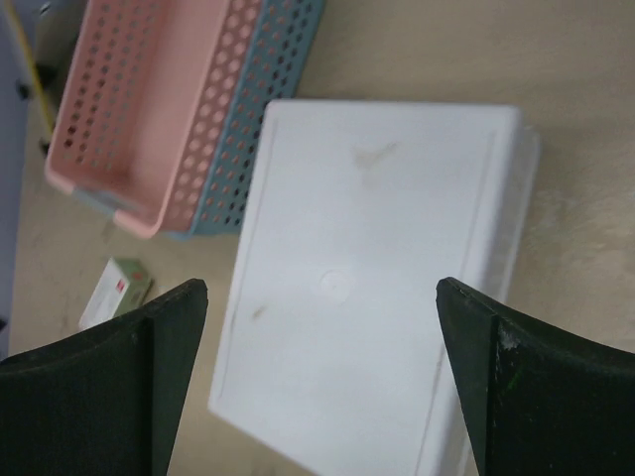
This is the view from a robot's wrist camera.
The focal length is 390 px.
[request] How far is the white basket at <377, 249> from me, looking through this camera? Measure in inches.
[reply] 10.2 inches.
[request] Give me the range from the camera to point <382, 109>. Measure in inches.
[reply] 10.4 inches.
[request] dist the white basket at <377, 249> to point <352, 56>? Measure in inches.
[reply] 8.6 inches.
